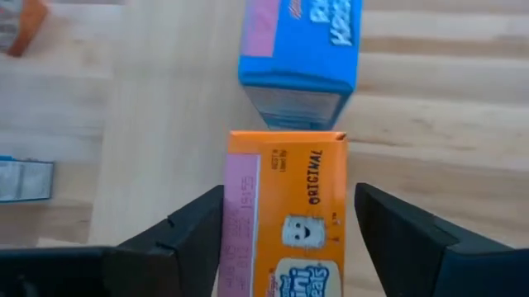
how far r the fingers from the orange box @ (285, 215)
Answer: Approximately 24 millimetres.
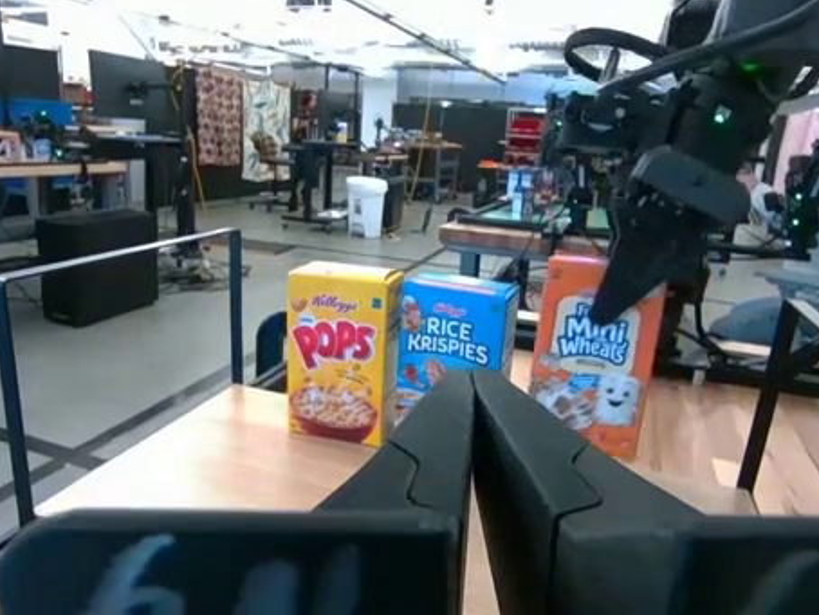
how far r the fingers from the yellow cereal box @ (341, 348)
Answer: Approximately 298 millimetres.
